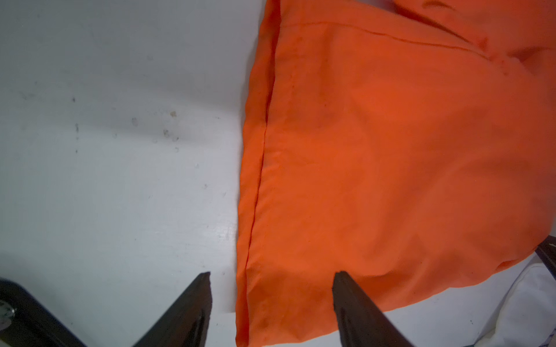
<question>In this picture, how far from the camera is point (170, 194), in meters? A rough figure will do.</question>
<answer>Point (170, 194) sits about 0.16 m away.</answer>
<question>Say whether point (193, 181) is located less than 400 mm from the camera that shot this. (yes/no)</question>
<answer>yes</answer>
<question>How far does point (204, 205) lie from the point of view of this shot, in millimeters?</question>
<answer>The depth is 173 mm.</answer>
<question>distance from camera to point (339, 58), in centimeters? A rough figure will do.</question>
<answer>Somewhere near 16 cm.</answer>
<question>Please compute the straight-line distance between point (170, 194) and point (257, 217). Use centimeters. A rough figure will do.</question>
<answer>About 8 cm apart.</answer>
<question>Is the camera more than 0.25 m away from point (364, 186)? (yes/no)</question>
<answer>no</answer>
